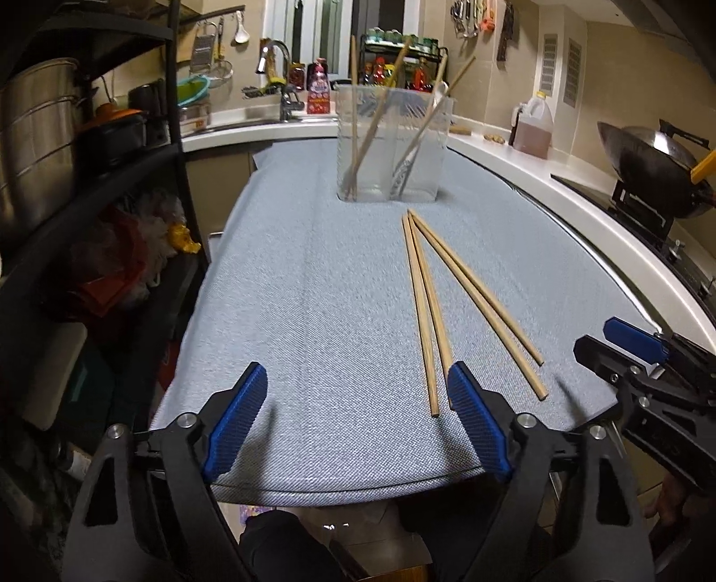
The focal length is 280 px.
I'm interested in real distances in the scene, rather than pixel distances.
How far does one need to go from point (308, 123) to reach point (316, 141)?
0.10 meters

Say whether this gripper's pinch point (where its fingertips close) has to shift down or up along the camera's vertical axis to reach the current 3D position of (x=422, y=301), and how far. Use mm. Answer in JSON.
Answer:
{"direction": "up", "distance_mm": 27}

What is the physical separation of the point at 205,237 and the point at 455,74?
1242 mm

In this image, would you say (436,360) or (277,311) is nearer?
(436,360)

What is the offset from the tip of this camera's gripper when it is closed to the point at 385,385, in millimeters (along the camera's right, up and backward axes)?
(15, -19, -19)

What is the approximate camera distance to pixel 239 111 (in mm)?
1022

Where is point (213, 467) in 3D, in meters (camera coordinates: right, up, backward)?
(-0.040, -0.049, -0.057)

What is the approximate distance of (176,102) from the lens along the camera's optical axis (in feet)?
1.67

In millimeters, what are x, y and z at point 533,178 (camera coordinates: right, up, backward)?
(326, 210, -407)

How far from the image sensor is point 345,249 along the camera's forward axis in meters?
0.26

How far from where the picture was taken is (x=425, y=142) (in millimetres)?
321

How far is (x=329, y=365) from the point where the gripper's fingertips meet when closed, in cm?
3.3

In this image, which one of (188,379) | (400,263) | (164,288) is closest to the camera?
(188,379)

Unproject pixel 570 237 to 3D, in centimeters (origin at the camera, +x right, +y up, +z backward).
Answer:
(33.3, 8.4, -33.2)

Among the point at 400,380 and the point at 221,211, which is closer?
the point at 400,380

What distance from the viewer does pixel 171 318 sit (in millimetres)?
587

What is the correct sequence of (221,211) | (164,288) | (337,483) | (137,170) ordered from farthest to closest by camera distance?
1. (221,211)
2. (164,288)
3. (137,170)
4. (337,483)

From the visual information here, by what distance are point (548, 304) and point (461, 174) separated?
1.243 ft

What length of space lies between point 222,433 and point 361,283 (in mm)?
165

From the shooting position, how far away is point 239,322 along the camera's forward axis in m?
0.18

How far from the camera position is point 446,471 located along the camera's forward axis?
110 millimetres

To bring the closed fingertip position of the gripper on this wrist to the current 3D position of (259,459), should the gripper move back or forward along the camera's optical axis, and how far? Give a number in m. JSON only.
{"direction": "back", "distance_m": 0.022}

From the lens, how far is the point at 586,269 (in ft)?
0.88

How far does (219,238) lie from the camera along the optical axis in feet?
2.76

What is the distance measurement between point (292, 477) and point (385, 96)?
1.183 ft

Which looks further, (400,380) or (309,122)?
(309,122)

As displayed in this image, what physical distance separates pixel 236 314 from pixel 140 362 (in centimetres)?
50.8
